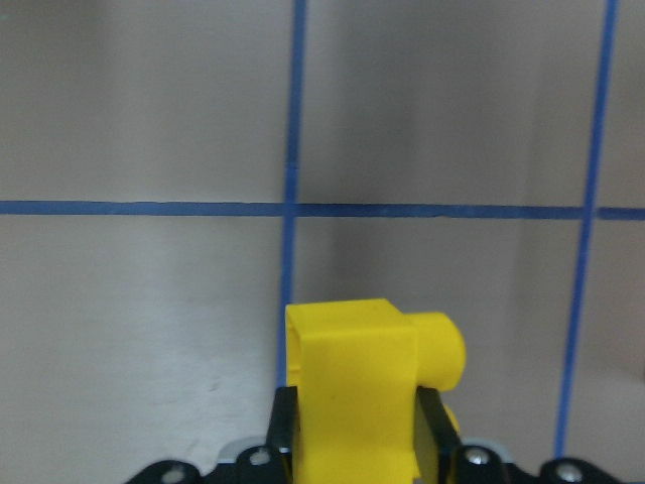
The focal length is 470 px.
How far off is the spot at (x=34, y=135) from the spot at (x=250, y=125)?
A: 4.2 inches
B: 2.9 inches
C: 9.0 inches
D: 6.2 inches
D
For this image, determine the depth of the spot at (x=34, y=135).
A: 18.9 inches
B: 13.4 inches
B
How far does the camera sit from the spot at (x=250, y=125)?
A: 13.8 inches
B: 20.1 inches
A
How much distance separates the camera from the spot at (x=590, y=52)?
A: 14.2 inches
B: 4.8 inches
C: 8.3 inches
A
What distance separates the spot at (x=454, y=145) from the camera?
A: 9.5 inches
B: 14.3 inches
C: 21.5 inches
B
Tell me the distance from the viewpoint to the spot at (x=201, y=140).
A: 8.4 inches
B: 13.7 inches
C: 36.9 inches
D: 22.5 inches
B
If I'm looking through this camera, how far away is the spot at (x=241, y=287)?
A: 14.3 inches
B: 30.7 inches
A
